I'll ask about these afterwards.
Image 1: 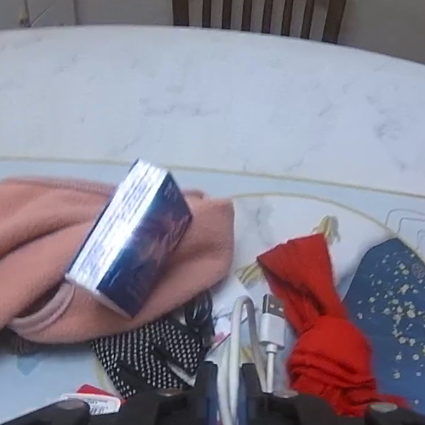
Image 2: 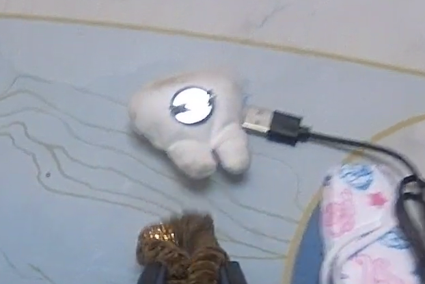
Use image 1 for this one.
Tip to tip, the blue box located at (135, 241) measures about 7.5 centimetres.
